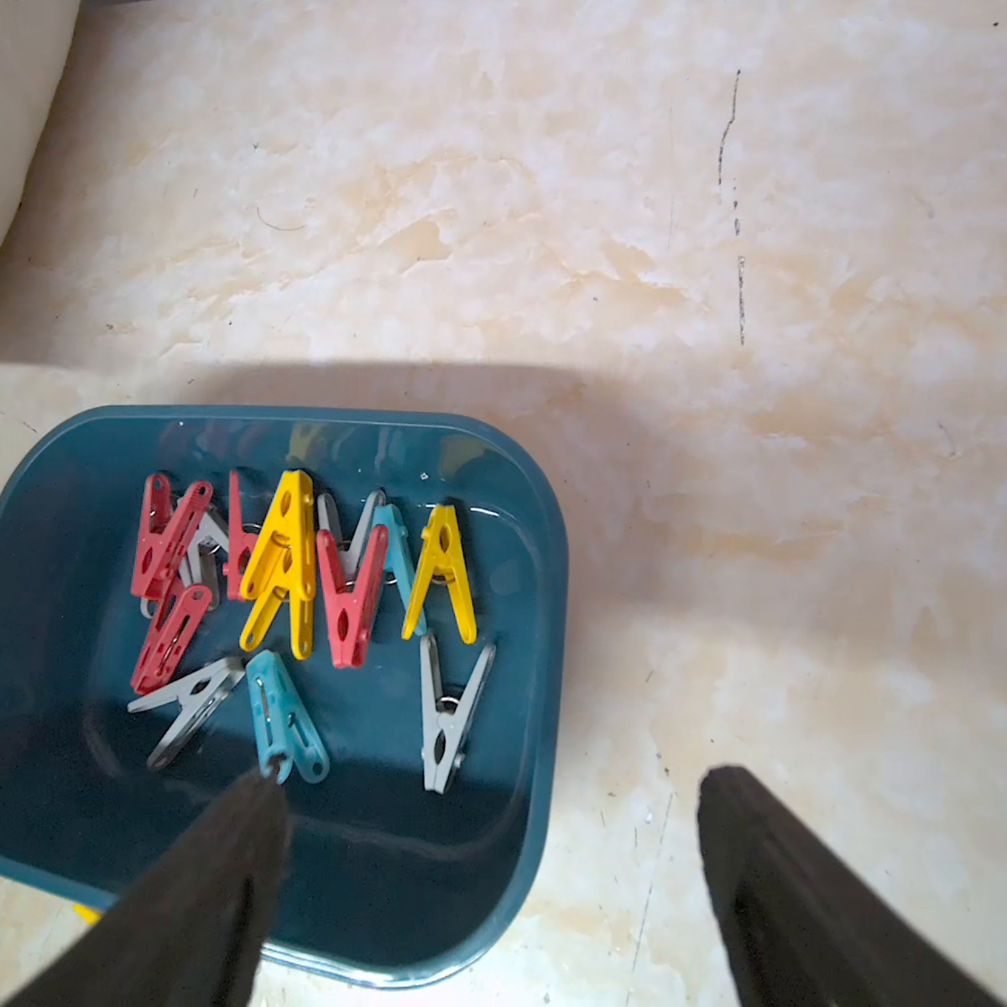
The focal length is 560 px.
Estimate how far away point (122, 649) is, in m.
0.279
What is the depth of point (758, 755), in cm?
21.0
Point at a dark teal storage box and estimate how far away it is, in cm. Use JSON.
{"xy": [409, 865], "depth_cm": 21.8}
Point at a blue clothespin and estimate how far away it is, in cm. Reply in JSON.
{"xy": [286, 736], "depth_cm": 23.4}
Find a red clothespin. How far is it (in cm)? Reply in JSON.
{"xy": [353, 606], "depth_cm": 23.1}
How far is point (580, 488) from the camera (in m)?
0.252
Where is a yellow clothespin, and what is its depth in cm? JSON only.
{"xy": [442, 564], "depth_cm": 23.9}
